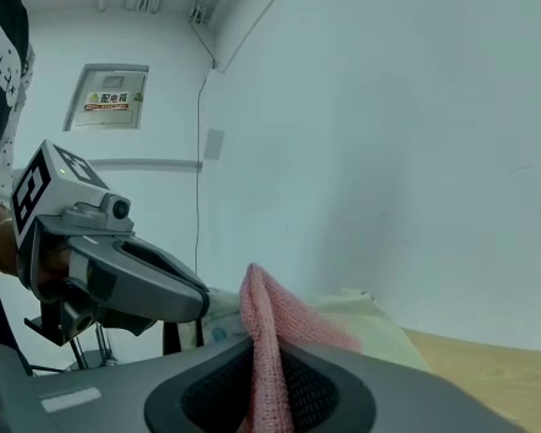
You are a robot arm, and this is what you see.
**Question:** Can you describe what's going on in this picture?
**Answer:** A gripper in the foreground is holding a pink, textured cloth, with a pale fabric item behind it near a wooden surface. On the left is another grey gripper-like device with black-and-white square markers and a small camera. The background is a plain pale wall with a metal panel mounted high up and a cable running down it.

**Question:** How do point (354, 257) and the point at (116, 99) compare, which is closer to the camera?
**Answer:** point (354, 257)

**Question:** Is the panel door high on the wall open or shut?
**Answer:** It looks shut

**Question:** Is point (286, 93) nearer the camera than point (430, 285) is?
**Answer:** nope

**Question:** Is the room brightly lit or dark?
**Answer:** Fairly brightly lit

